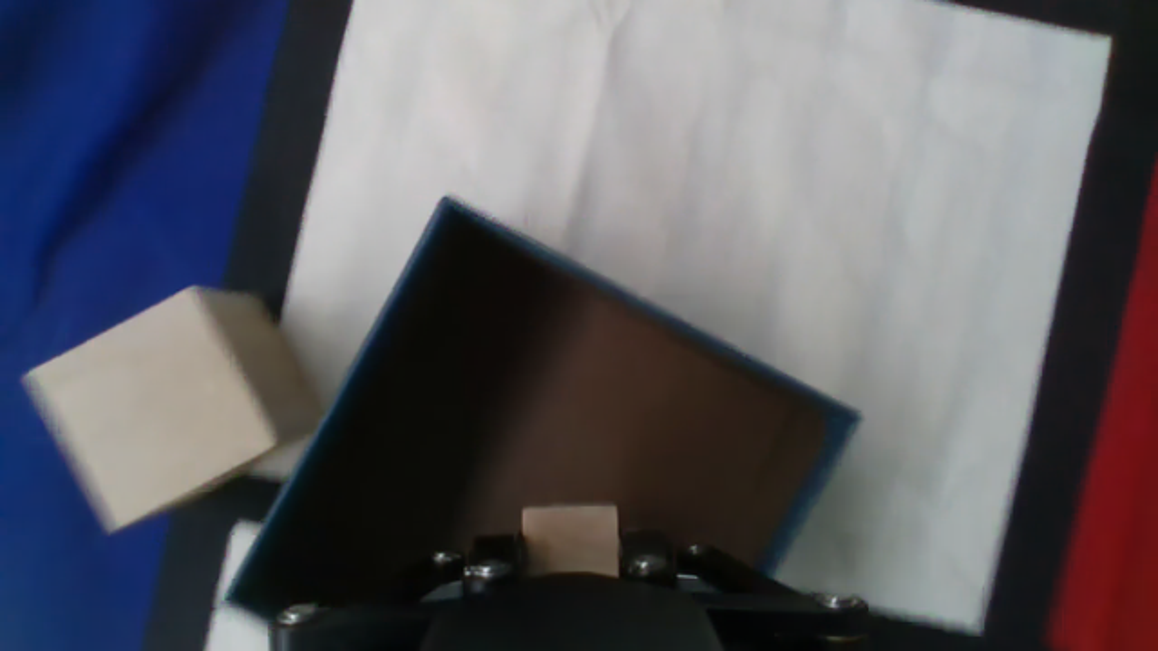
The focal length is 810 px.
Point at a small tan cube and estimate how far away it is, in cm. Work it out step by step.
Location: (178, 395)
Endpoints: (133, 319), (218, 482)
Span in the image = √((218 - 133)² + (482 - 319)²) = 184 px
Actual span ≈ 6.0 cm
Distance from the camera = focal length × actual span / span in the image = 810 × 6.0 / 184 = 26.4 cm
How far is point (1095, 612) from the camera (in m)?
0.327
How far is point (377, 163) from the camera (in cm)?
32.7
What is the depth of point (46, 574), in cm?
32.4
